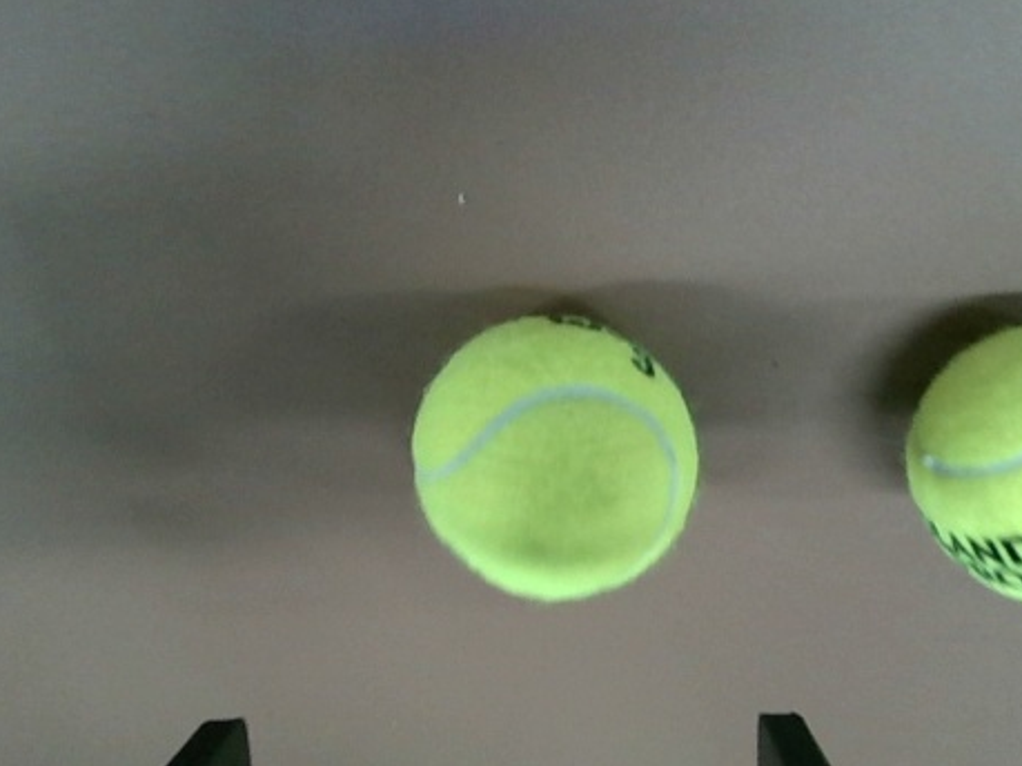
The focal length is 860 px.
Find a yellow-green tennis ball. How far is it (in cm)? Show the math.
Location: (553, 435)
Endpoints: (454, 356), (658, 560)
Span in the image = sqrt((658 - 454)**2 + (560 - 356)**2) = 288 px
True span ~ 6.4 cm
Depth = focal length * true span / span in the image = 860 * 6.4 / 288 = 19.1 cm
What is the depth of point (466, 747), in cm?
33.4
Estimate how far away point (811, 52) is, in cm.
17.9
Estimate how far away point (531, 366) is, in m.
0.18
